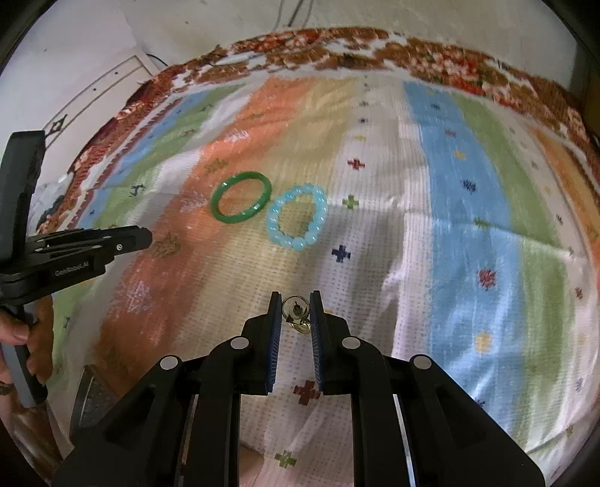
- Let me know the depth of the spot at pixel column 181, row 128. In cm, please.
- approximately 40.0 cm
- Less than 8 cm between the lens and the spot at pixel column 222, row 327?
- no
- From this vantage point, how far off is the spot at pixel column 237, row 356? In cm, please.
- approximately 7.0 cm
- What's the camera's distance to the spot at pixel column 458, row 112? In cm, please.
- approximately 30.5 cm
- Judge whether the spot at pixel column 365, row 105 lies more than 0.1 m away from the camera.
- yes
